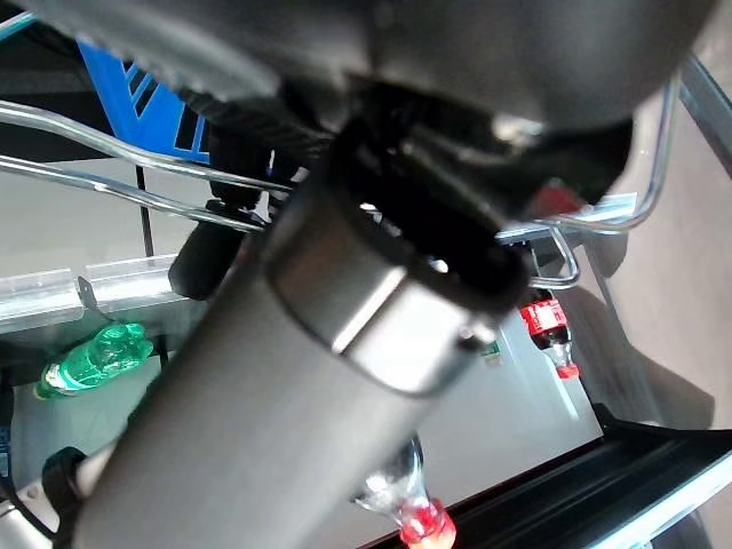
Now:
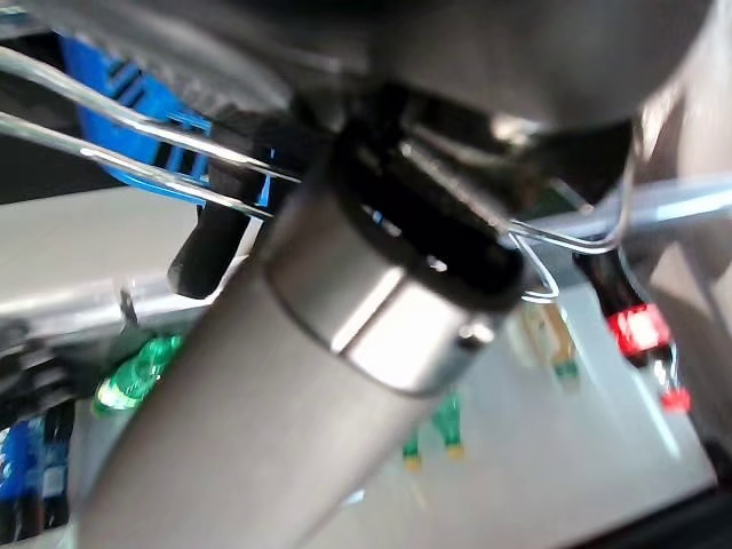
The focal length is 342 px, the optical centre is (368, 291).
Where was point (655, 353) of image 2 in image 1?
[556, 335]
